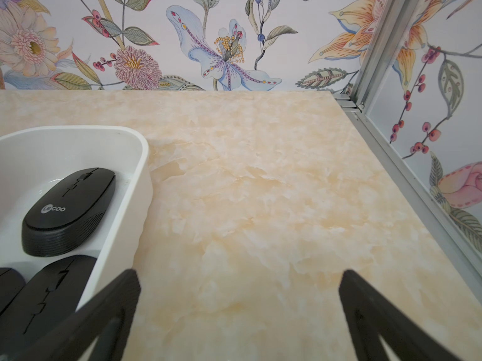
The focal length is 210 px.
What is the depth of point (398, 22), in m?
0.362
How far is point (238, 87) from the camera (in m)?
0.461
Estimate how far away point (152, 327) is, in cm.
16.2
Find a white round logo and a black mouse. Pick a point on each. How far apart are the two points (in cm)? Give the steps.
White round logo: pixel (48, 207), depth: about 19.4 cm
Black mouse: pixel (60, 221), depth: about 18.7 cm
Offset in the image plane: about 2.1 cm
Depth offset = 19.4 - 18.7 = 0.7 cm
Distance = sqrt(offset in the image plane^2 + depth offset^2) = sqrt(2.1^2 + 0.7^2) = 2.2 cm
